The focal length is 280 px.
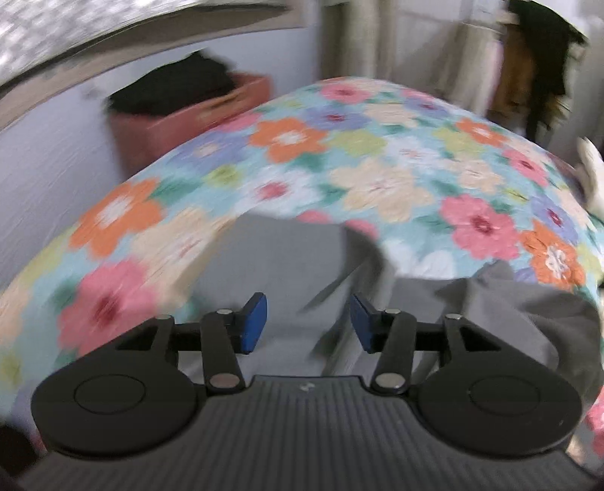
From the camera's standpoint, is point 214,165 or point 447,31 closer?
point 214,165

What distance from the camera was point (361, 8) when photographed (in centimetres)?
93.2

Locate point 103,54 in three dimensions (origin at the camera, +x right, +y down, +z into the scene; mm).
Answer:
(-540, -498, 487)

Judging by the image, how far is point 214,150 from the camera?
0.521 meters

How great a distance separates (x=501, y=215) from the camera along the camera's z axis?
447 mm

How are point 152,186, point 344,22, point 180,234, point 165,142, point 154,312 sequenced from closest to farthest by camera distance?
point 154,312 < point 180,234 < point 152,186 < point 165,142 < point 344,22

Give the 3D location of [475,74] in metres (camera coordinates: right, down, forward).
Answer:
(0.702, -0.684, 0.862)

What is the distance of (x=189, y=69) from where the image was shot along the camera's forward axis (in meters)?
0.598

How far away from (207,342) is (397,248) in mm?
340

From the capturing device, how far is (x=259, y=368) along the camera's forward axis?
10.33 inches

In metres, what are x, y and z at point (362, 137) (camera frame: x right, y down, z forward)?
(0.127, -0.225, 0.588)

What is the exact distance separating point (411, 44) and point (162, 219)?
156.1 centimetres

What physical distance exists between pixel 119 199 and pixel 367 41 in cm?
121.5

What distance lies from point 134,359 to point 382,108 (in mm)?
812

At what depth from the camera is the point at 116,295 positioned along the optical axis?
0.310 meters

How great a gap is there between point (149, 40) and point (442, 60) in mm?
1291

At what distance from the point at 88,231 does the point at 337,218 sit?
411 millimetres

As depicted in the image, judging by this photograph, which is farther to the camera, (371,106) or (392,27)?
(392,27)

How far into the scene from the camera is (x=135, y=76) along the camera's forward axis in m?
0.618

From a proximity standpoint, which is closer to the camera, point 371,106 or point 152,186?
point 152,186

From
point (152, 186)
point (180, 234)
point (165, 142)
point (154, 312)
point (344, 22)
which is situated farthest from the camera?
point (344, 22)

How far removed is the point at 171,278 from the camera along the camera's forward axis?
33.5 cm

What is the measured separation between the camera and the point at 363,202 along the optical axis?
440mm
